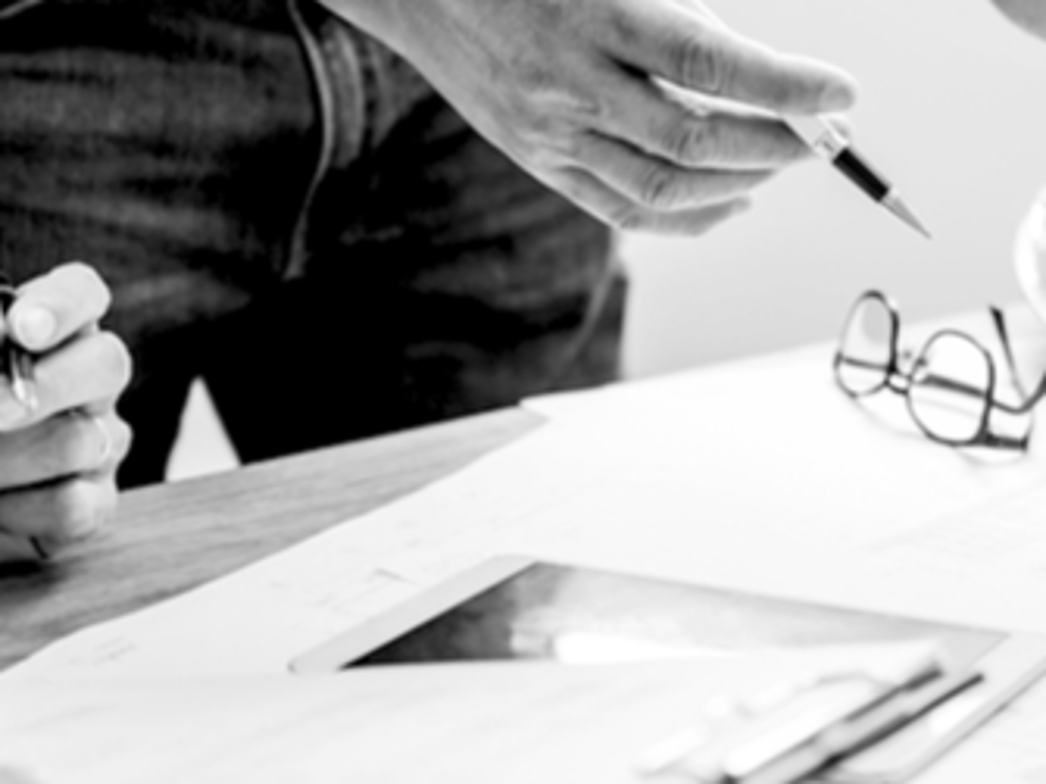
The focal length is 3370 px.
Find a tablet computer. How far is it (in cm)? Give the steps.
Pixel: (688, 632)
Endpoints: (307, 651), (1038, 676)
Apparent span = √((1038 − 307)² + (676 − 651)²) = 731 px
Actual span ≈ 22.5 cm
Distance from the camera = focal length × actual span ÷ apparent span = 3370 × 22.5 ÷ 731 = 103.7 cm
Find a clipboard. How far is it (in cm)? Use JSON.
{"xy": [410, 757], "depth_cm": 87.6}
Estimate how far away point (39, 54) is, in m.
1.320
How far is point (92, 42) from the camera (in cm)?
132.9
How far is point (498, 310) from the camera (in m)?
1.478
